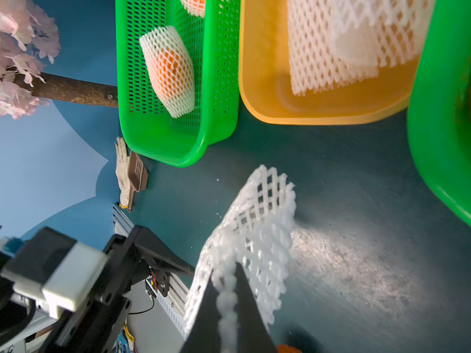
With the yellow tub at x=262, y=17 as reference, answer right or left: where is the perforated green plastic basket at x=147, y=134 in the image?
left
In which vertical direction, as seen in the image, should the gripper move to get farther from the yellow tub at x=262, y=17?
down
From where the camera sits, is the yellow tub at x=262, y=17 closer or farther than the perforated green plastic basket at x=147, y=134?
closer
Tell me whether the yellow tub at x=262, y=17 needs to go down or up in the image to reach the perforated green plastic basket at x=147, y=134.
down
